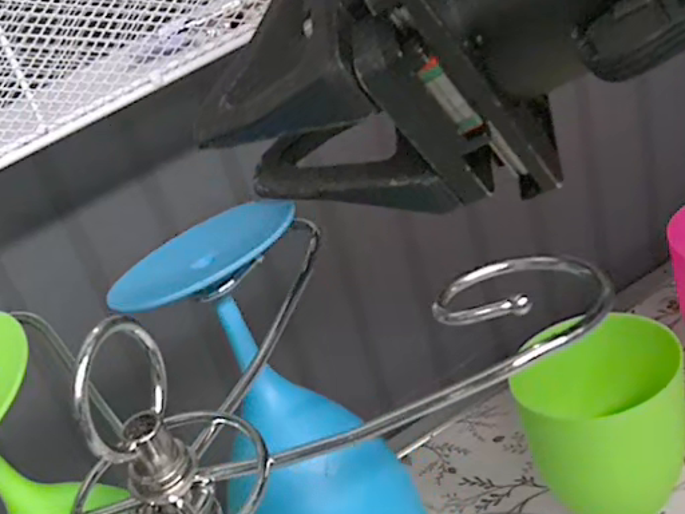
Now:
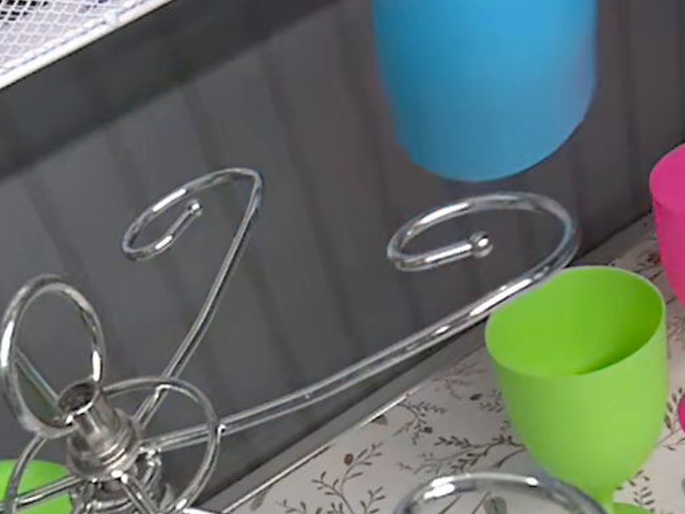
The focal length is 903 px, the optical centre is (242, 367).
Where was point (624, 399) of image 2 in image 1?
[644, 442]
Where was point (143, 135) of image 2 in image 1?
[179, 185]
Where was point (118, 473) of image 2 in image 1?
[174, 498]
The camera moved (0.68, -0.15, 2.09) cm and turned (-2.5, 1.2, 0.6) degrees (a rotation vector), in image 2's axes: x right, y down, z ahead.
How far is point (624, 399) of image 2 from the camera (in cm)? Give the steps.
Match in image 1: (644, 442)
Lens distortion: small
Without the rotation = (644, 442) rotated by (2.5, -1.2, -0.6) degrees = (621, 398)
Parallax in x = 621 - 624 = -3 px, too small to triangulate
Depth: about 42.0 cm
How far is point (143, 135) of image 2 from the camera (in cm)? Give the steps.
Match in image 1: (179, 185)
Lens distortion: small, but non-square pixels can throw off triangulation
Depth: about 57.8 cm
